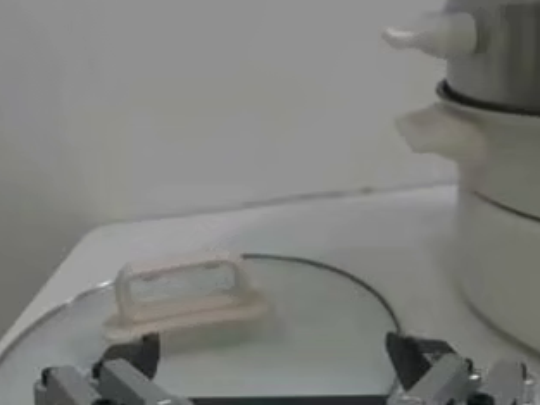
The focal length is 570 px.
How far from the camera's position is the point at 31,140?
2.094 feet

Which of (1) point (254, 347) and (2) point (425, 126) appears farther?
(1) point (254, 347)

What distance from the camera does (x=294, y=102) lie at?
2.073 feet

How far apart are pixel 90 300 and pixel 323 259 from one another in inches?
8.12

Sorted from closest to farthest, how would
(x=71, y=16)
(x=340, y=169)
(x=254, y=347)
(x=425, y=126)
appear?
1. (x=425, y=126)
2. (x=254, y=347)
3. (x=71, y=16)
4. (x=340, y=169)

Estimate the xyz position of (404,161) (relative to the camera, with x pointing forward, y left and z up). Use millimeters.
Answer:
(657, -153, 47)

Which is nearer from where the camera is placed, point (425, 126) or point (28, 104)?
point (425, 126)

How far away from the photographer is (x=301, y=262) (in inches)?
19.79

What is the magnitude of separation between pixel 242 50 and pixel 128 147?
169 mm

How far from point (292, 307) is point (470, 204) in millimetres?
150

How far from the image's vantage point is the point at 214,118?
63.6 centimetres

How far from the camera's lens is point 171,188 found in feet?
2.173

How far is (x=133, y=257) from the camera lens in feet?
1.838

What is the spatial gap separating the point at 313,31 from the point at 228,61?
0.095m

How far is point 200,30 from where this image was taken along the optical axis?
1.982 feet

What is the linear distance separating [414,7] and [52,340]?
477 millimetres

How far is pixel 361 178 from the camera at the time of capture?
663mm

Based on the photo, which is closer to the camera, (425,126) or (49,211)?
(425,126)

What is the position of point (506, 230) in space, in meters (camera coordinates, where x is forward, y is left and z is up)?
(0.332, -0.136, -0.016)

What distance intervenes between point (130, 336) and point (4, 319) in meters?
0.429

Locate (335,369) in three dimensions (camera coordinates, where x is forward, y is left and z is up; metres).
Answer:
(0.353, -0.040, -0.104)

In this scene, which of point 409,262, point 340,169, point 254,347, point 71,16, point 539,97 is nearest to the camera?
point 539,97

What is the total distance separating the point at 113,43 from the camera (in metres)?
0.605
